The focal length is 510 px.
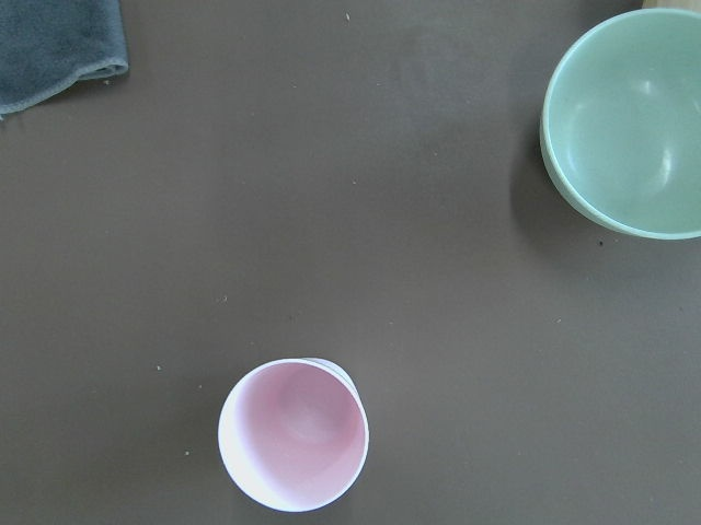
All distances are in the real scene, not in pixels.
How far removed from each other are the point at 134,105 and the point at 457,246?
25.0cm

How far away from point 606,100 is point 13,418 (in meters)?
0.458

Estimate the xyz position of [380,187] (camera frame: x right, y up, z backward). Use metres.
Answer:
(0.020, 0.050, -0.347)

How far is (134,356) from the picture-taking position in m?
0.349

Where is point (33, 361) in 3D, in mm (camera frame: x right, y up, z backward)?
(-223, -70, -353)

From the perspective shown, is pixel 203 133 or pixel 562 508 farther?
pixel 203 133

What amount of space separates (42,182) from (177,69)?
12.7cm

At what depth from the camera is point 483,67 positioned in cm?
35.0

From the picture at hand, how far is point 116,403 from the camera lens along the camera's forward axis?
13.65 inches

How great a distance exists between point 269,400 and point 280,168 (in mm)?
157

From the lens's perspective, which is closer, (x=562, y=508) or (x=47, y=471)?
(x=562, y=508)

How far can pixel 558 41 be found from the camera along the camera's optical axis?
0.348 metres

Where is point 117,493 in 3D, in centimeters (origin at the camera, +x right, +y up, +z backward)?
(-15.8, -15.8, -34.2)

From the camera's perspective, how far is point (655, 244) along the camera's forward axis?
1.091 feet

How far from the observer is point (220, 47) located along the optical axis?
0.363 m

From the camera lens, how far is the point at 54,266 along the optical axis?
14.08 inches

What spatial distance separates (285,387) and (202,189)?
5.86 inches

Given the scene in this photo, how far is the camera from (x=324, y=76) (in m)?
0.356

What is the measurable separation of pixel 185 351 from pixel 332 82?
21.3cm

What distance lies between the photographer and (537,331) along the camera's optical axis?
13.10 inches

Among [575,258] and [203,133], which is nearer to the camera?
[575,258]
